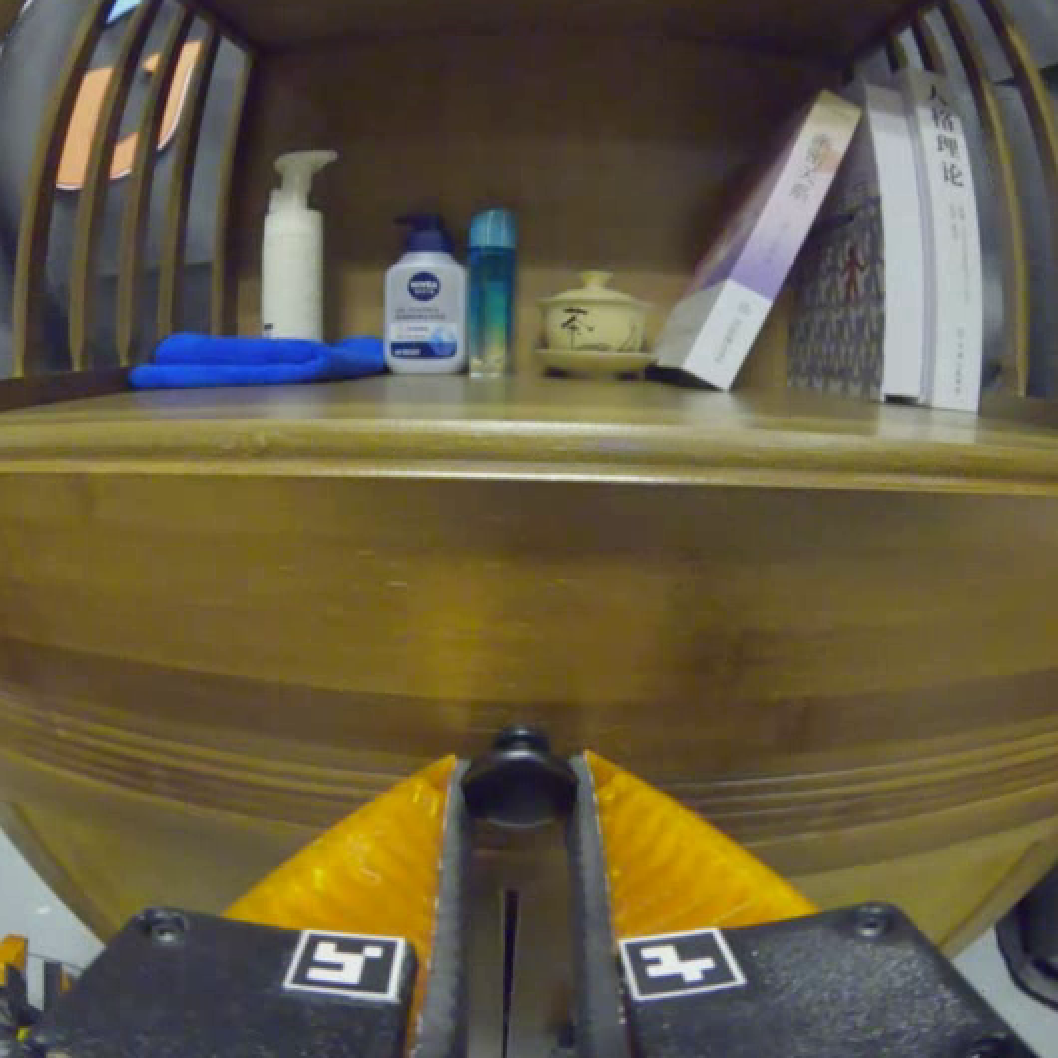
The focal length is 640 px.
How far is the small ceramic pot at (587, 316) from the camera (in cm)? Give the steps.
Physical size ≈ 6.6 cm
Edges: (543, 312), (643, 312)
Apparent size = 643 − 543 = 100 px
Distance from the camera = focal length × physical size / apparent size = 640 × 6.6 / 100 = 42.2 cm
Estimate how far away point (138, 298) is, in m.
0.348
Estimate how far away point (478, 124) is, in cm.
43.1
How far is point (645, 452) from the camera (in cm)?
15.2
